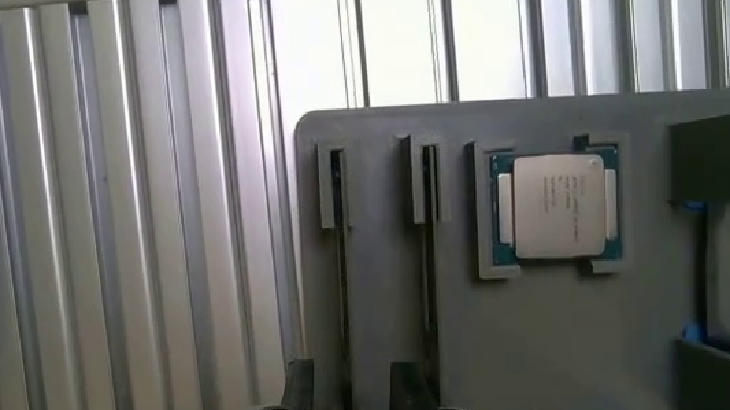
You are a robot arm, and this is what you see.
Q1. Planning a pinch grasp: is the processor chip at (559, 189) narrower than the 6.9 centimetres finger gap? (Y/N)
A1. Y

